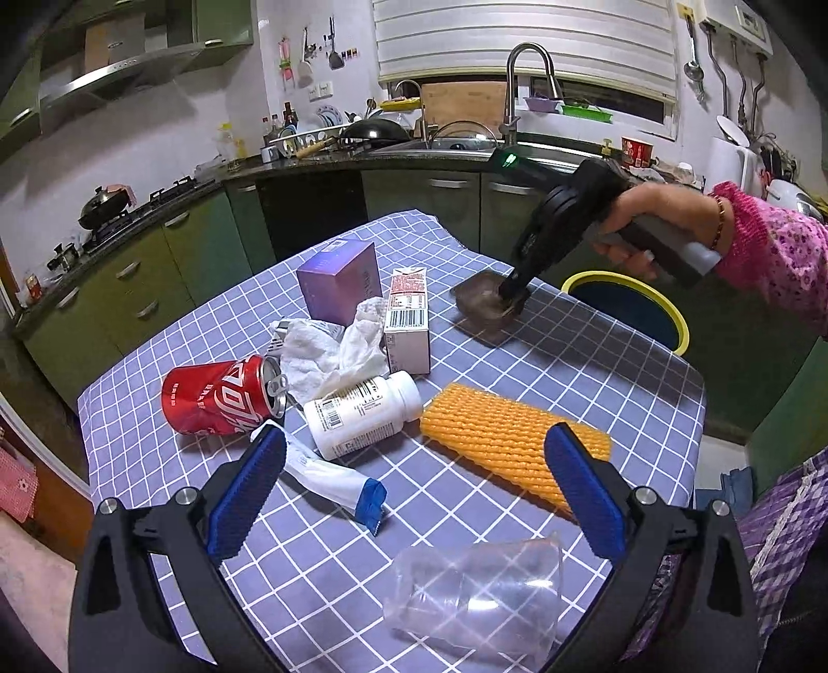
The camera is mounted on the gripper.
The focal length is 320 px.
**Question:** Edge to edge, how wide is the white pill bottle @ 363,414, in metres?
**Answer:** 0.04

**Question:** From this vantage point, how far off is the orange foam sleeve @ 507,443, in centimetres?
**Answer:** 21

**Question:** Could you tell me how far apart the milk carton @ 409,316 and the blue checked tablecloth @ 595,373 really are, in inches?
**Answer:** 8

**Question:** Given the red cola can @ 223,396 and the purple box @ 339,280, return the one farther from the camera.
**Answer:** purple box

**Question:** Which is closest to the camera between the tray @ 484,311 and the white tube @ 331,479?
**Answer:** white tube

